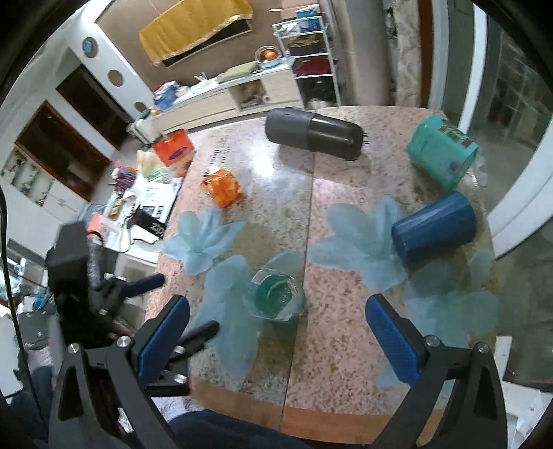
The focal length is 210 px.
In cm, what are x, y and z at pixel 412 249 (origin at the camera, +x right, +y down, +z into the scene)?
(16.1, 1.7, 21.8)

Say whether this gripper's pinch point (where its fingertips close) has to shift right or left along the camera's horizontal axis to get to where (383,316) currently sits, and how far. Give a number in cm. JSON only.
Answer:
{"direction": "right", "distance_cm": 5.0}

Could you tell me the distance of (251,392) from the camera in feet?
0.834

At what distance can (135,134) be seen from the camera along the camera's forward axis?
6.814 ft

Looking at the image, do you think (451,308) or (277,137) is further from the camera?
(277,137)

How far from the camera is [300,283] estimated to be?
0.986 ft

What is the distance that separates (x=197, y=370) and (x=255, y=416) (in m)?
0.127

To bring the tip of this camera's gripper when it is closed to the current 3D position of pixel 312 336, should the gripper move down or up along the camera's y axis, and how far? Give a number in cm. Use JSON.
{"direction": "down", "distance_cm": 10.3}

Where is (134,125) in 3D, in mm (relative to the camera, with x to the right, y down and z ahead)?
(-1826, -1398, 1970)

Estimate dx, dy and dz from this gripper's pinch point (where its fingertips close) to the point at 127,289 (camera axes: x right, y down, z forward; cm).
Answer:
(-16.8, 2.4, 5.7)

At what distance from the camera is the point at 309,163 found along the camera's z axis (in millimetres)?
381

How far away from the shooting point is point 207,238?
38.8 centimetres

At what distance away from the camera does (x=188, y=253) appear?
1.281ft

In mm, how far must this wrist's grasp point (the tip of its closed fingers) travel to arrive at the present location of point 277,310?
180

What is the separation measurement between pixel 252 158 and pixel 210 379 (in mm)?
441

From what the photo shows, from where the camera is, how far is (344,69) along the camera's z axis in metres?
1.170

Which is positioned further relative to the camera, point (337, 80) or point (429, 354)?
point (337, 80)

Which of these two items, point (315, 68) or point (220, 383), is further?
point (315, 68)

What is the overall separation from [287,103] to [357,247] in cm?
171.8

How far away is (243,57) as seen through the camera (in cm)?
143.7

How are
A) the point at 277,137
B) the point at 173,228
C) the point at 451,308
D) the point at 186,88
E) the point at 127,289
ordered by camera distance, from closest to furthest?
the point at 127,289 → the point at 451,308 → the point at 277,137 → the point at 173,228 → the point at 186,88

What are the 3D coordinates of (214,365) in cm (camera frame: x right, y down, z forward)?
(-10.5, 21.3, 28.9)

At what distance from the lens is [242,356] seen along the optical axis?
28.2 centimetres

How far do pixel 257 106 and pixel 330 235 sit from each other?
1803 millimetres

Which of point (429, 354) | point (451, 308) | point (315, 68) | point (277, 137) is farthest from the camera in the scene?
point (315, 68)

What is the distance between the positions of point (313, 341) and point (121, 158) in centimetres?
388.6

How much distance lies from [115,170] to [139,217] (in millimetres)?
823
